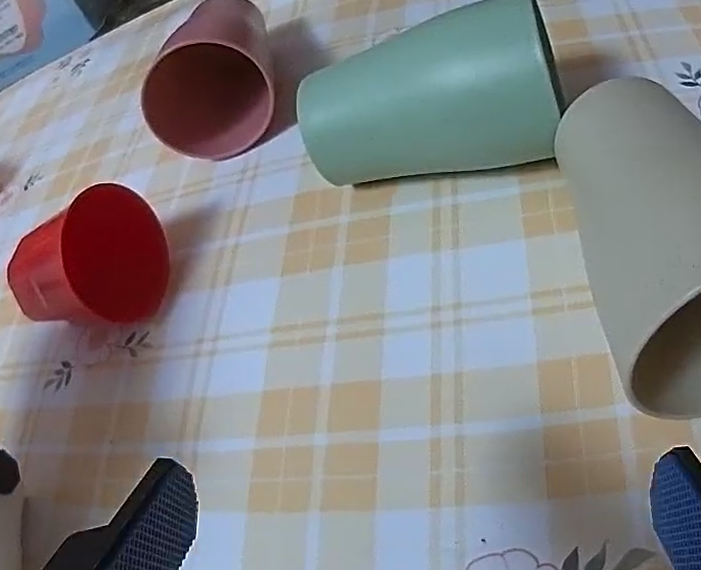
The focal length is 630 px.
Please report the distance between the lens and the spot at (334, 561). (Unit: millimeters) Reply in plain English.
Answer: The depth of the spot at (334, 561) is 194 mm.
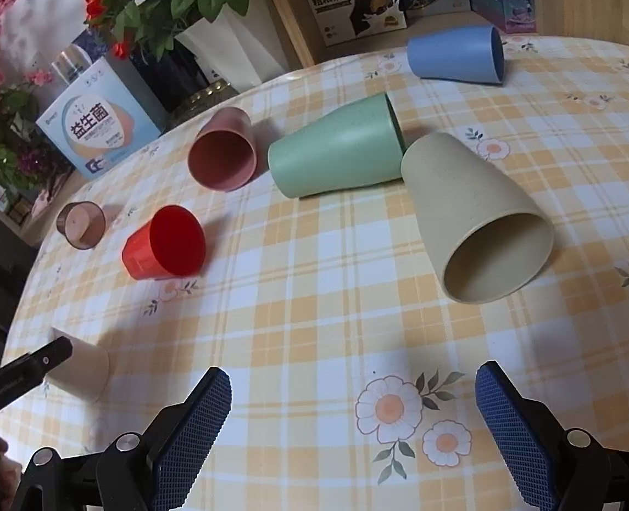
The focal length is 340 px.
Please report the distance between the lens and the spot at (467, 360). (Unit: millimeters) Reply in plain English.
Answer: The depth of the spot at (467, 360) is 171 mm.
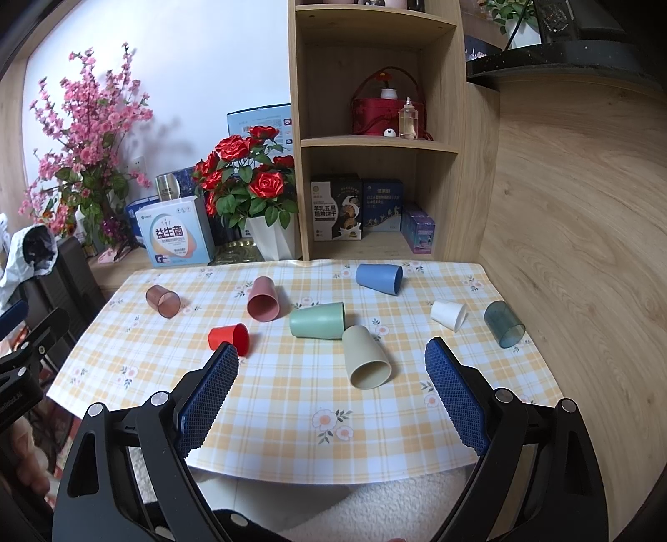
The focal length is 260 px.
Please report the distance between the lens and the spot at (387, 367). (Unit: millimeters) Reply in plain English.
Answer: The depth of the spot at (387, 367) is 400 mm.
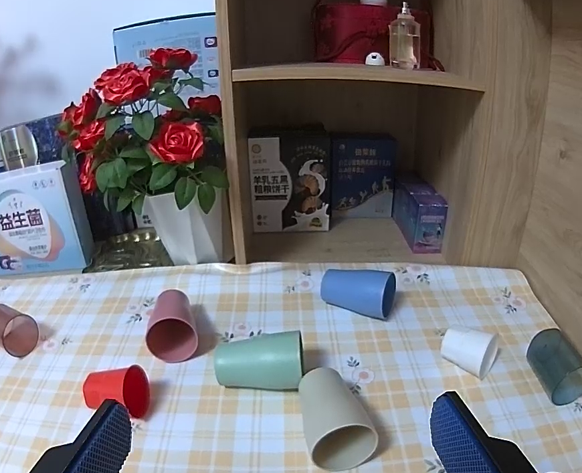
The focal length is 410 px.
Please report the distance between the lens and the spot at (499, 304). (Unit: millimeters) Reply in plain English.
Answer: The depth of the spot at (499, 304) is 644 mm.
